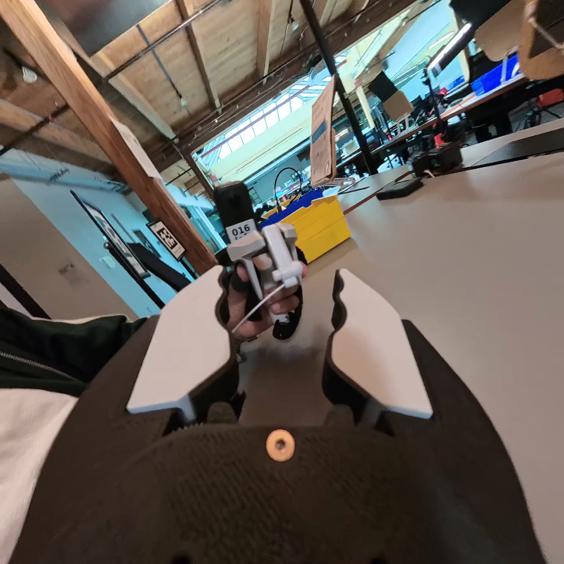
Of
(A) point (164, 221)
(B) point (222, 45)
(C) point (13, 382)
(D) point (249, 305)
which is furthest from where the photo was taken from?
(B) point (222, 45)

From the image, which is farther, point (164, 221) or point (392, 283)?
point (164, 221)

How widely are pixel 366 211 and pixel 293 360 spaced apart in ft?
1.762

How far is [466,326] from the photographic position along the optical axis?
0.198 m

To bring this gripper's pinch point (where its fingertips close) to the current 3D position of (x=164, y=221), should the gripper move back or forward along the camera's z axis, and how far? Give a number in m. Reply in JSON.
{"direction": "forward", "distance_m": 1.673}

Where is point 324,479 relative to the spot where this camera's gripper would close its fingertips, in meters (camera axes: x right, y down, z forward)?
(0.009, 0.045, -0.100)

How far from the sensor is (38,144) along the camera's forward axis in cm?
351.5

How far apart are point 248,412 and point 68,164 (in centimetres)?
593.6

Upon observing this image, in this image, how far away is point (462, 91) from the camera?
118.11 inches

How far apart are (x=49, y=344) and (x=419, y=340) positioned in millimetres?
471

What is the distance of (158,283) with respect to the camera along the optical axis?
491.3 centimetres

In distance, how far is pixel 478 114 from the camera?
5.564ft

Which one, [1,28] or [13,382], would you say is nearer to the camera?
[13,382]

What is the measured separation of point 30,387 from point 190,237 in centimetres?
171.1

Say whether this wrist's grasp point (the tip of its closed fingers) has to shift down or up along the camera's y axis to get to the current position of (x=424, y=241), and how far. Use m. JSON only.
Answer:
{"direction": "up", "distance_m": 0.054}

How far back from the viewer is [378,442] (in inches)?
2.02

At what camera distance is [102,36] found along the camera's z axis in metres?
1.644

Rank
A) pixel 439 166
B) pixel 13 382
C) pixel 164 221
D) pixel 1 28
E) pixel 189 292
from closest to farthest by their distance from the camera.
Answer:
pixel 189 292, pixel 13 382, pixel 439 166, pixel 164 221, pixel 1 28

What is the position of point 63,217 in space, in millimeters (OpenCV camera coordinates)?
(-3323, -986, 3601)

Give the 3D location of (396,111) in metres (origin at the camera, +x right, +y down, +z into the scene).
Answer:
(1.167, -1.743, 2.414)

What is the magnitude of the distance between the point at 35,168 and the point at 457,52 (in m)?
4.967

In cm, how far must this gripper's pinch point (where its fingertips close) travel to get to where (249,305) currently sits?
11.4

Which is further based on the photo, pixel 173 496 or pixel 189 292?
pixel 189 292

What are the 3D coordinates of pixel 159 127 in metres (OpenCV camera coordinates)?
(-2.347, -2.965, 4.528)

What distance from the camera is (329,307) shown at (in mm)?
344

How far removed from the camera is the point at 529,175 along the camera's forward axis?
1.152 feet

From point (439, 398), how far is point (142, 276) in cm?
97.1
